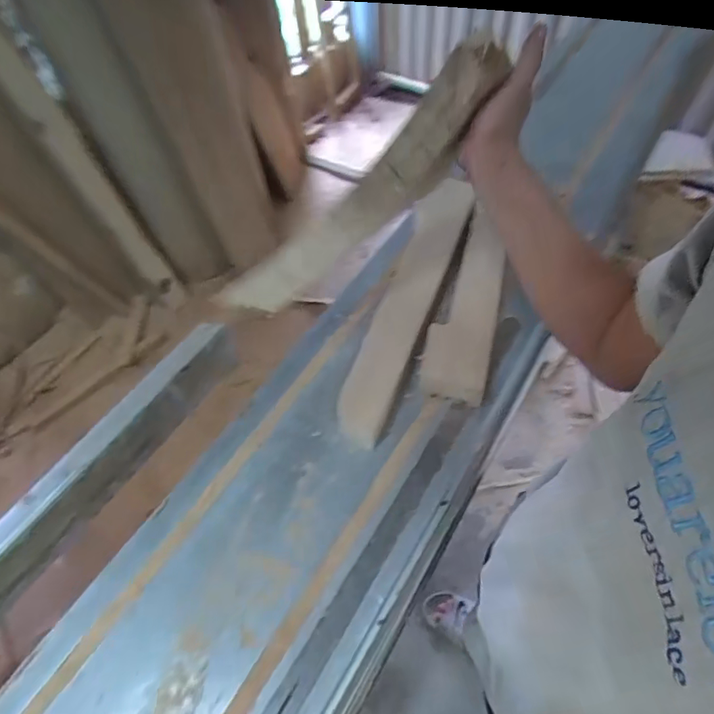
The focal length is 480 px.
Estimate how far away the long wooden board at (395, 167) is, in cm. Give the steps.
Edge pixels: (505, 49), (256, 310)
Physical span ≈ 39.3 cm
Span in the image = sqrt((505 - 256)^2 + (310 - 49)^2) = 361 px
Depth = focal length * physical span / span in the image = 480 * 39.3 / 361 = 52.3 cm
